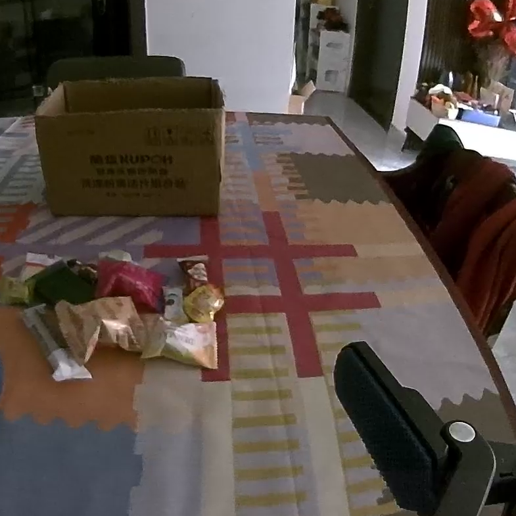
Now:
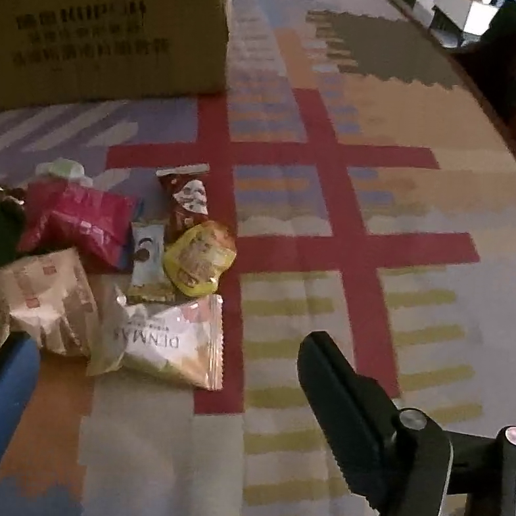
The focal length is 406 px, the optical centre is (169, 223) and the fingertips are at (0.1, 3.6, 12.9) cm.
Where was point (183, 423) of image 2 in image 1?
[196, 386]
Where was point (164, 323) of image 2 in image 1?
[186, 330]
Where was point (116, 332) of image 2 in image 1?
[160, 333]
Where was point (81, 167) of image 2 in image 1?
[129, 255]
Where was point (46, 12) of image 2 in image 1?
[110, 155]
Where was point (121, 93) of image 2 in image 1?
[151, 212]
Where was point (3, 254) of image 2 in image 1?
[86, 297]
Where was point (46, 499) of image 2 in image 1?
[113, 431]
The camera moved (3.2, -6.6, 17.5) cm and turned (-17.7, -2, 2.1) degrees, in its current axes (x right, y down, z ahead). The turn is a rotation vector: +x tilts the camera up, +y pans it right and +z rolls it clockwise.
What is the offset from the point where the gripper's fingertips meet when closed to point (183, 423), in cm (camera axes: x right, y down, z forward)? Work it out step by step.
Match in image 1: (196, 386)
Lens distortion: large, but it has little effect on this depth
Without the rotation = (196, 386) rotated by (17.7, 2, -2.1) degrees = (211, 252)
Parallax in y = 252 - 423 = -171 px
Pixels from centre = 252 - 223 = 29 px
Depth = (focal length * move down - pixels from centre * move ahead) / parallax = (406 * (-6.6) - 29 * 17.5) / (-171) = (-2679.6 - 507.5) / (-171) = -3187.1 / (-171) = 18.6 cm
Right of the camera: about 0.7 cm
Down from the camera: about 10.0 cm
From the fingertips = (right, down, depth) - fingertips = (0.7, 10.0, 18.6) - (0.1, 3.6, 12.9) = (0.6, 6.4, 5.7) cm
Between the fingers? no
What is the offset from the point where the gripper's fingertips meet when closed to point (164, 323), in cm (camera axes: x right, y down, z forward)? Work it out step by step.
Match in image 1: (186, 330)
Lens distortion: small
Without the rotation = (186, 330) rotated by (17.7, 2, -2.1) degrees = (201, 201)
Parallax in y = 201 - 323 = -122 px
Pixels from centre = 201 - 223 = -22 px
Depth = (focal length * move down - pixels from centre * move ahead) / parallax = (406 * (-6.6) - (-22) * 17.5) / (-122) = (-2679.6 - (-385)) / (-122) = -2294.6 / (-122) = 18.8 cm
Right of the camera = (x - centre x) * depth / focal length = (164 - 169) * 18.8 / 406 = -0.2 cm
Down from the camera = (y - centre y) * depth / focal length = (323 - 223) * 18.8 / 406 = 4.6 cm
From the fingertips = (right, down, depth) - fingertips = (-0.2, 4.6, 18.8) - (0.1, 3.6, 12.9) = (-0.3, 1.0, 5.9) cm
Between the fingers? no
